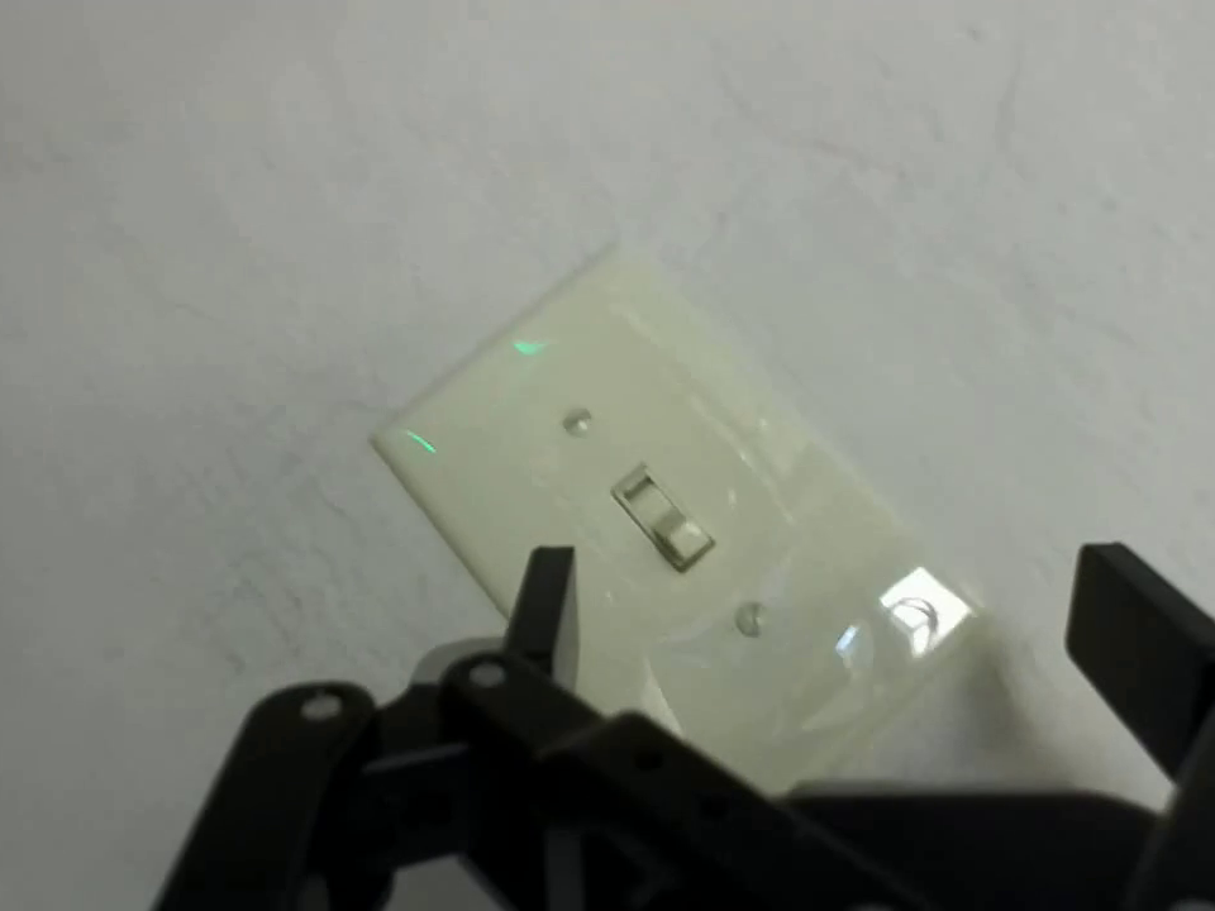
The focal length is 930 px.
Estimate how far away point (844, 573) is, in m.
0.198
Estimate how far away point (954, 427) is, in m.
0.207
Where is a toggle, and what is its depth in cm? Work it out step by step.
Location: (670, 521)
Edges: (623, 477), (697, 558)
Size in the image = sqrt((697 - 623)^2 + (558 - 477)^2) = 110 px
Actual size: about 2.5 cm
Depth = focal length * actual size / size in the image = 930 * 2.5 / 110 = 21.1 cm
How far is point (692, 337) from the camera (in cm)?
21.9
